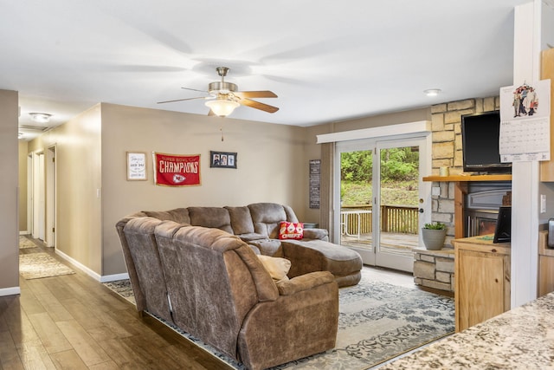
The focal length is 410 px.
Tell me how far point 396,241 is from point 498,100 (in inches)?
91.4

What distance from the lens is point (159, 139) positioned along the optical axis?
226 inches

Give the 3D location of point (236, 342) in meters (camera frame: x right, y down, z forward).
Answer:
(-0.26, 1.00, 2.62)

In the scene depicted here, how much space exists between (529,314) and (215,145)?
5.46m

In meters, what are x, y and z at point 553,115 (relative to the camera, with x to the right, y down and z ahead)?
(1.53, -0.38, 2.28)

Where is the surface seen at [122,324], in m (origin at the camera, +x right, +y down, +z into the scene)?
(-1.37, 1.23, 3.65)

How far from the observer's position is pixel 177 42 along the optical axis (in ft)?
10.3

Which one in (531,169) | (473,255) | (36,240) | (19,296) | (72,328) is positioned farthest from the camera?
(36,240)

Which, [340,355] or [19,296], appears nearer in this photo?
[340,355]

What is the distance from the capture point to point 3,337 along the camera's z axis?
3365 millimetres

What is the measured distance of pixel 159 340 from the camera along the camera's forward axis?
3.25 metres

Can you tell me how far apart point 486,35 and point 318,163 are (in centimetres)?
432

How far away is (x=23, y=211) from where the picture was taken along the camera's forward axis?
9609mm

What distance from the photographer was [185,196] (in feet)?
19.6

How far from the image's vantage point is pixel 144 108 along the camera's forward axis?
5.64 metres

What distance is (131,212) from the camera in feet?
18.1

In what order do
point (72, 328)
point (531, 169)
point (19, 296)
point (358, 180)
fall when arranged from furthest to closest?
point (358, 180)
point (19, 296)
point (72, 328)
point (531, 169)

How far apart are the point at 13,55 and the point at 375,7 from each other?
289cm

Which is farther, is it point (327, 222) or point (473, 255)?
point (327, 222)

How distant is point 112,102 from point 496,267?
15.4 feet

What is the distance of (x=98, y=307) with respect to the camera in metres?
4.19

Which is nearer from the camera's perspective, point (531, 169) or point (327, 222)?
point (531, 169)

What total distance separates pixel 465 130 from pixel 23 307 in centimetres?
501
